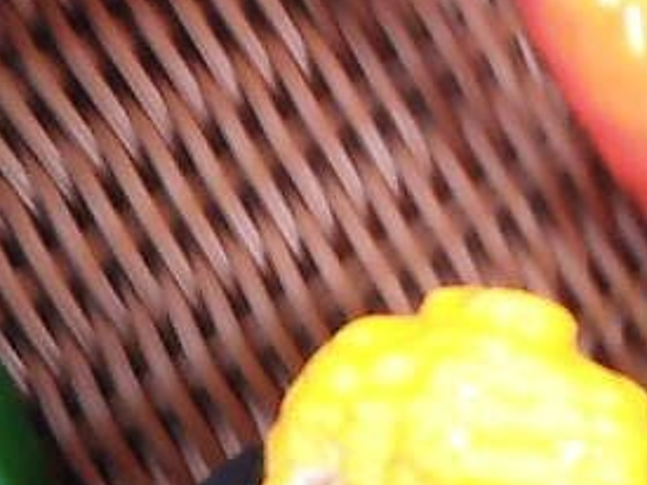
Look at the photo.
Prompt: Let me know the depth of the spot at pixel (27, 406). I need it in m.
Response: 0.153

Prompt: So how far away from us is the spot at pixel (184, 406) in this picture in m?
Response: 0.153

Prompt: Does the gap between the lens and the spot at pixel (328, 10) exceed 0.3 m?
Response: No.

